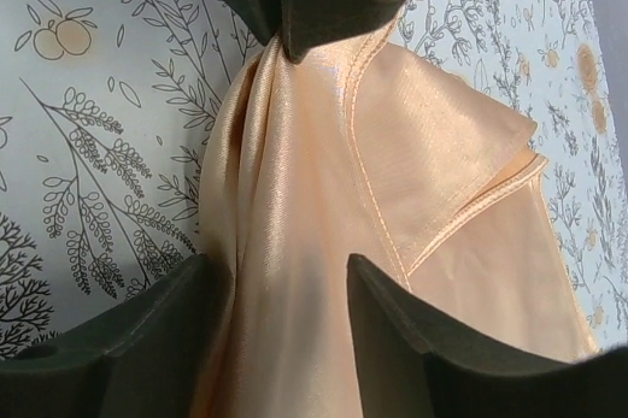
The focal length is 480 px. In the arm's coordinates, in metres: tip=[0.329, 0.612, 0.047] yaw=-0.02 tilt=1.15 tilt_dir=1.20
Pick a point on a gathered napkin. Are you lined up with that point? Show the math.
Gathered napkin: at (304, 211)
Going straight down, the gripper lands at: (275, 264)
Gap right in the picture ≈ 0.010 m
Gap up in the picture ≈ 0.018 m
Picture right, in the arm's axes = (cos(yaw), sin(yaw)) = (cos(-0.02), sin(-0.02)) = (1.000, -0.020)
Picture up, in the arm's axes = (-sin(yaw), cos(yaw)) = (0.020, 1.000)
Move = gap right × picture right + gap up × picture up = 0.010 × (1.000, -0.020) + 0.018 × (0.020, 1.000) = (0.010, 0.018) m
Target = tip + move = (0.329, 0.612) + (0.010, 0.018) = (0.339, 0.630) m
Length of the move = √(0.010² + 0.018²) = 0.021 m
Lined up (within 0.02 m)? 0.021 ≥ 0.02, so no
